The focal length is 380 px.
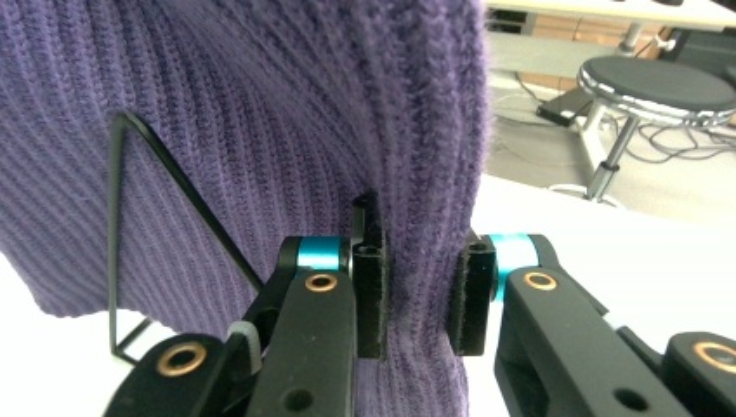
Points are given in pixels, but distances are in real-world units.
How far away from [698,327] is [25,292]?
0.49 metres

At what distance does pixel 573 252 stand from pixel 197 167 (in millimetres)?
304

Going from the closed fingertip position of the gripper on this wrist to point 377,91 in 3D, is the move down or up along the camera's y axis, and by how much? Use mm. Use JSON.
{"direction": "up", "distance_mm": 28}

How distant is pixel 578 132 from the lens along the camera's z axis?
6.056ft

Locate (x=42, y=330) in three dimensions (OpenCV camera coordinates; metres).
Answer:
(-0.206, 0.078, 0.237)

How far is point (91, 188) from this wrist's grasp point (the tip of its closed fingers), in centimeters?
9.9

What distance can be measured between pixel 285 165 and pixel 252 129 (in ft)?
0.04

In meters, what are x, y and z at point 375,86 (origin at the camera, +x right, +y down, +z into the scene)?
(0.001, -0.022, 0.068)

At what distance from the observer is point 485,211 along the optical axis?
1.210 ft

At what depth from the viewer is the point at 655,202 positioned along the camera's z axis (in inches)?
57.15

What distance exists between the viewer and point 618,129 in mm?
1889

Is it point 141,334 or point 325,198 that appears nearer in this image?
point 325,198

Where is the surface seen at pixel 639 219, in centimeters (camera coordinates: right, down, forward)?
(27.4, 1.2, 37.8)

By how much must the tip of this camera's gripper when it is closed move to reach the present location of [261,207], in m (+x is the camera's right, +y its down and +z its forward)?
(-0.042, -0.007, 0.004)

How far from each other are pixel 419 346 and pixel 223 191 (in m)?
0.07

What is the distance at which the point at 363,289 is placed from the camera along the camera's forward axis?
0.269 ft

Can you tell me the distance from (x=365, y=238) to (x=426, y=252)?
1.5 cm

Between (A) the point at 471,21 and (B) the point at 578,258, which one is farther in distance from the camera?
(B) the point at 578,258

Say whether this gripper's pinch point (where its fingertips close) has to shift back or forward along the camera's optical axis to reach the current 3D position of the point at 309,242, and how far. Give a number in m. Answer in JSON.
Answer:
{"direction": "back", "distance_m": 0.025}

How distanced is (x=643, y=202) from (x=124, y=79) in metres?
1.76

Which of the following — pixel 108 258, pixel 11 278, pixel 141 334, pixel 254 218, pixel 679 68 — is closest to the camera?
pixel 254 218

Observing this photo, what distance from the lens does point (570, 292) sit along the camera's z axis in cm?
6.7

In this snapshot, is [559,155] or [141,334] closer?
[141,334]

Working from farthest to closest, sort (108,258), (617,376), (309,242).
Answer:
(108,258) > (309,242) > (617,376)

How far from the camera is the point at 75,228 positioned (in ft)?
0.44

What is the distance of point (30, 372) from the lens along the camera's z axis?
21.7cm

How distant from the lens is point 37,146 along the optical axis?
0.10m
